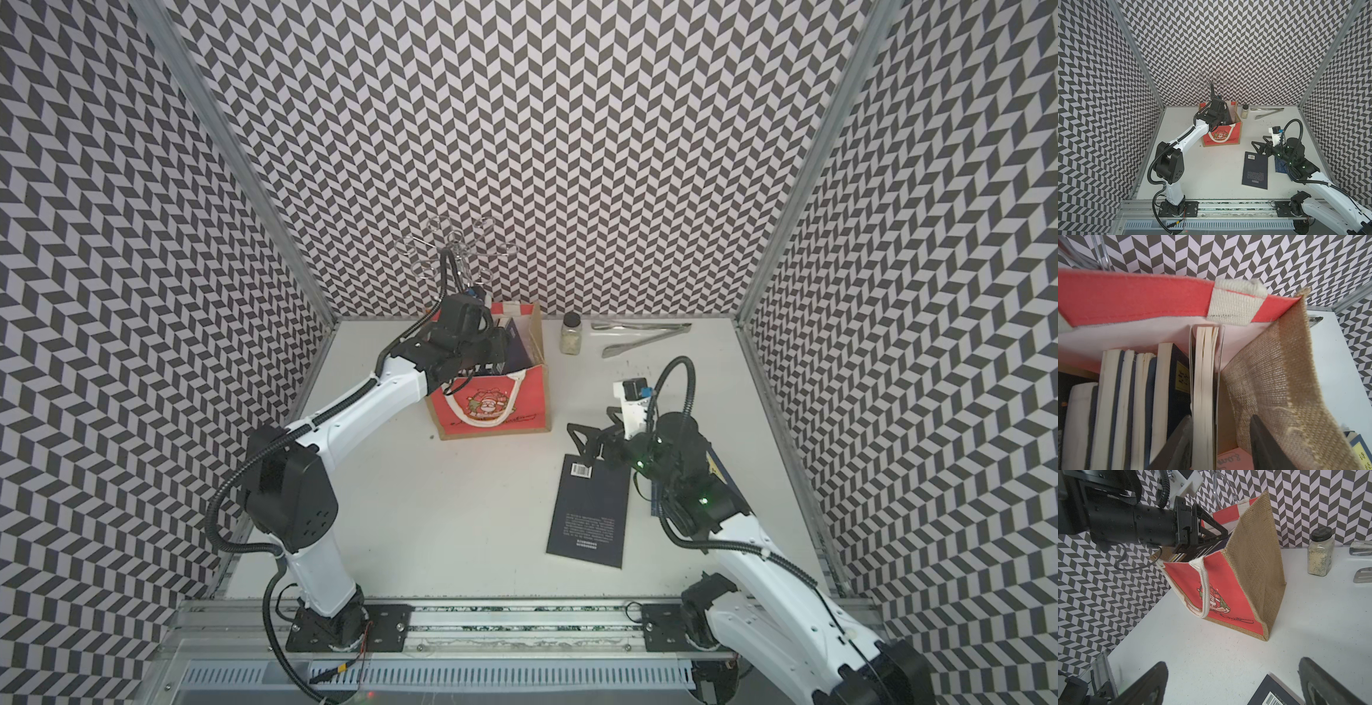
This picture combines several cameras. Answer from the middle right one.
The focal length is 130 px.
Q1. What's the depth to point (1091, 428)? Tell me briefly.
A1. 3.9 inches from the camera.

Q2. What distance is point (1283, 363) from the camera at? Tell me briefly.
A2. Close to 4.5 inches.

Q3. Which one is more distant from the lens: point (1146, 384) or point (1156, 283)? Tell me briefly.
A3. Point (1146, 384), by depth.

Q4. Distance of point (1362, 363) from the lens? Tell me briefly.
A4. Approximately 21.3 inches.

Q5. Need depth of point (1351, 438) from the camera. Tell me briefly.
A5. It's 14.8 inches away.

Q6. Next, the distance between point (1146, 384) and point (1091, 428). Tell me briefly.
A6. Somewhere around 2.0 inches.

